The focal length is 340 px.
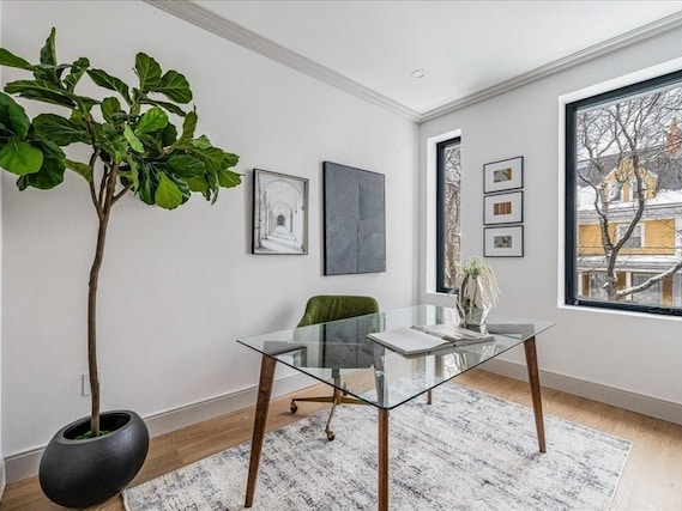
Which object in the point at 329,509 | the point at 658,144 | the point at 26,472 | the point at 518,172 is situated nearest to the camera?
the point at 329,509

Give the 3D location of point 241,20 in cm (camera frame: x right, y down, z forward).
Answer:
(-66, -158, 234)

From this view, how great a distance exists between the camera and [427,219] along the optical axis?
3.86 metres

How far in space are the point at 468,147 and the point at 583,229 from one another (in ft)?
4.24

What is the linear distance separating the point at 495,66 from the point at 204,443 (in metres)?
3.49

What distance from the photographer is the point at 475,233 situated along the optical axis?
11.0 feet

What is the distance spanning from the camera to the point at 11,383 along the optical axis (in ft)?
5.78

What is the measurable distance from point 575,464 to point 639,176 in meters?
2.11

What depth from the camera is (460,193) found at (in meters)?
3.54

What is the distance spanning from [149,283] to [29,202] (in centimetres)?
68

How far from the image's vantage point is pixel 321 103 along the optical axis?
2.97m

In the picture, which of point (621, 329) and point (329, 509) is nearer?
point (329, 509)

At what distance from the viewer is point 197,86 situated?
231cm

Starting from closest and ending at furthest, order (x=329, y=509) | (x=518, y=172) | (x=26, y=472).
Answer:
(x=329, y=509)
(x=26, y=472)
(x=518, y=172)

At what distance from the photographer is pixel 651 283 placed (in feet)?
7.98

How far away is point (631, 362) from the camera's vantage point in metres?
2.39

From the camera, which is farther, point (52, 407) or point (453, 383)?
point (453, 383)

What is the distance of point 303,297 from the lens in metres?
2.86

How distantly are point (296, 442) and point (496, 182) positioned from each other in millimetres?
2720

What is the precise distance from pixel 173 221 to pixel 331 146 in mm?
1483

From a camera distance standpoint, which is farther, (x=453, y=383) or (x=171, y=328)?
(x=453, y=383)

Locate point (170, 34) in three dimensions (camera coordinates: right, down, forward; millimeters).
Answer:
(-1072, -1402, 2214)

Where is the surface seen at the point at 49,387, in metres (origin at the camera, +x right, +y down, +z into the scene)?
(-1.51, 0.69, 1.85)
